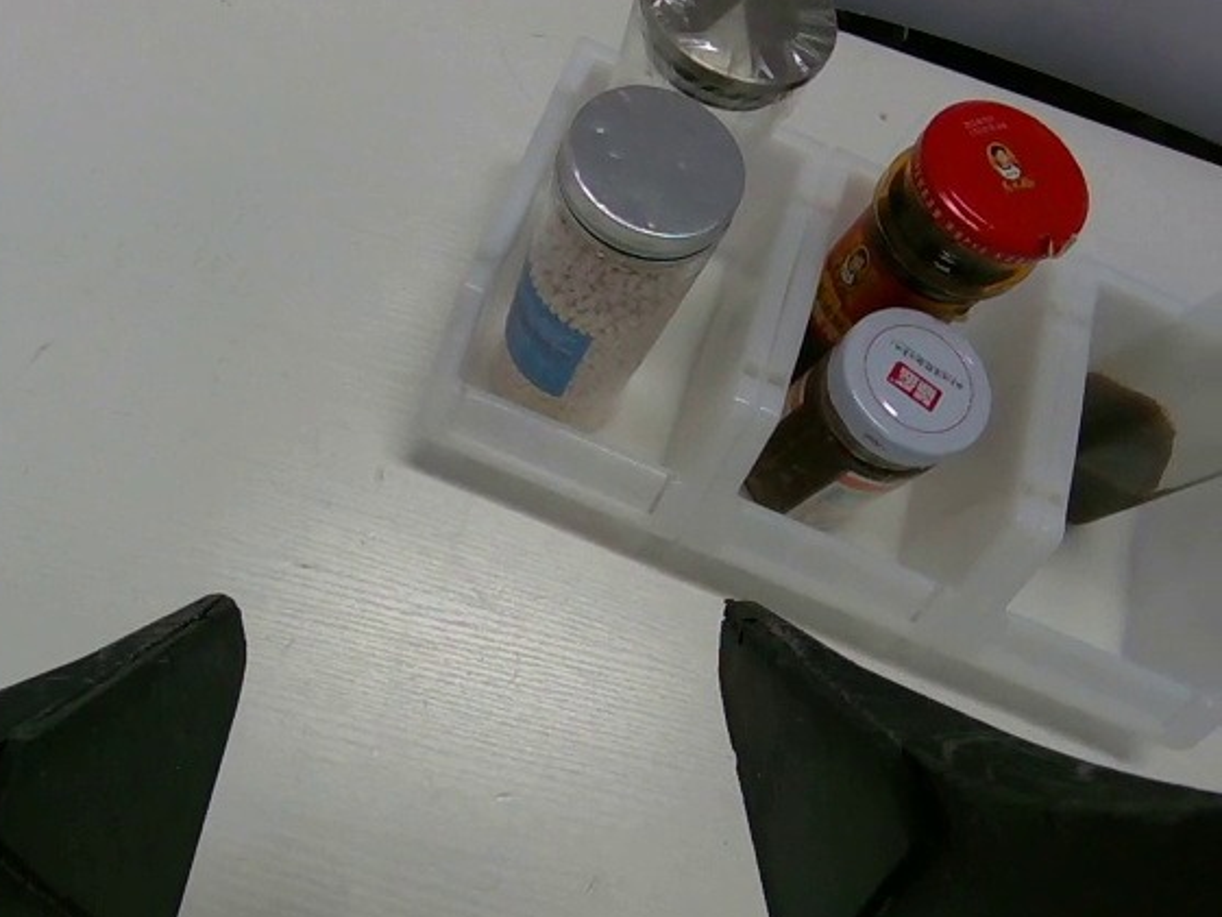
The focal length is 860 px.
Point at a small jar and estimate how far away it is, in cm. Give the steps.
Location: (896, 401)
Endpoints: (812, 371), (913, 476)
Apparent span = sqrt((913 - 812)^2 + (476 - 371)^2) = 146 px
Physical span ≈ 5.6 cm
Depth = focal length * physical span / apparent span = 860 * 5.6 / 146 = 33.0 cm
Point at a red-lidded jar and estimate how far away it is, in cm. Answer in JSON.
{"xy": [987, 197], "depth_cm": 29.4}
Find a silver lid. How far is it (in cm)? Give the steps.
Location: (648, 168)
Endpoints: (569, 132), (733, 214)
Apparent span = sqrt((733 - 569)^2 + (214 - 132)^2) = 183 px
Physical span ≈ 5.5 cm
Depth = focal length * physical span / apparent span = 860 * 5.5 / 183 = 25.8 cm
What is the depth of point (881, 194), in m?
0.32
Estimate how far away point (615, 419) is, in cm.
39.7
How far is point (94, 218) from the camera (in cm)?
38.7
